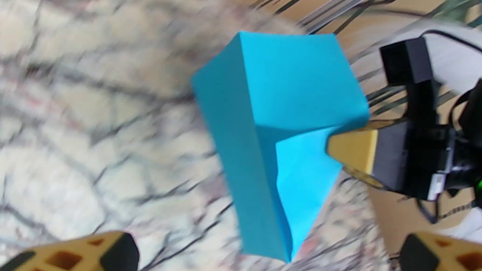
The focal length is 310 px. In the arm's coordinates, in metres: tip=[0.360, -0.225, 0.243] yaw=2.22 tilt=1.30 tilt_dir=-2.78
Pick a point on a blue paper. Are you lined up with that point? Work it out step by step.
Blue paper: pixel (274, 94)
Where the gripper would land if lowered straight down: (79, 266)
Error right in the picture ≈ 0.075 m
Error up in the picture ≈ 0.142 m
Picture right, in the arm's axes = (cos(yaw), sin(yaw)) = (cos(2.22), sin(2.22)) = (-0.605, 0.797)
Picture up, in the arm's axes = (-sin(yaw), cos(yaw)) = (-0.797, -0.605)
Move = error right × picture right + error up × picture up = 0.075 × (-0.605, 0.797) + 0.142 × (-0.797, -0.605) = (-0.159, -0.026) m
Goal = tip + move = (0.360, -0.225) + (-0.159, -0.026) = (0.201, -0.251) m
Distance to move = √((-0.159)² + (-0.026)²) = 0.161 m
Lined up (within 0.02 m)? 0.161 ≥ 0.02, so no
